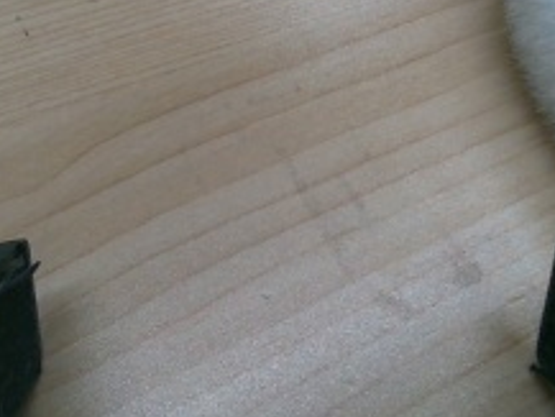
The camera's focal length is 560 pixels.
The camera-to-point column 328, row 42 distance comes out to 136 mm.
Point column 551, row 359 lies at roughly 97 mm from the camera.
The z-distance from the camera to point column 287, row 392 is 95 mm.
